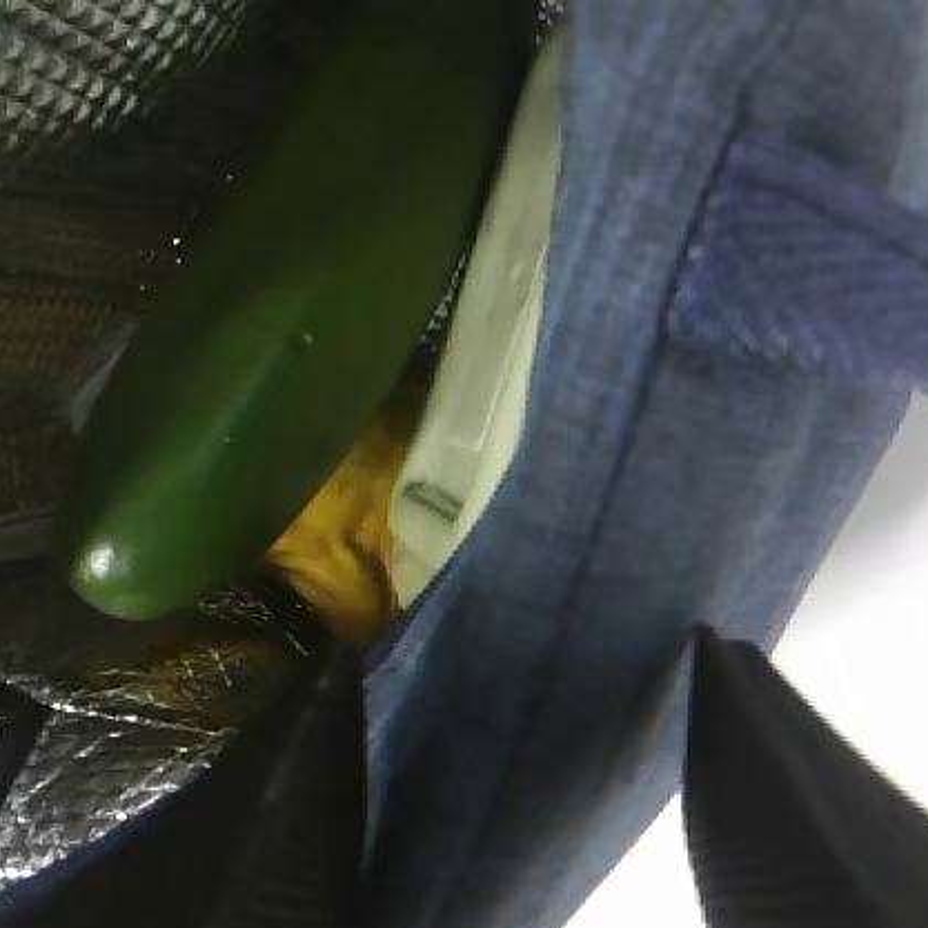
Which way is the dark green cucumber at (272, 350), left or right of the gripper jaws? left
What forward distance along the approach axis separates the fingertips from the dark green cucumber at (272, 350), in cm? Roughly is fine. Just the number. 8
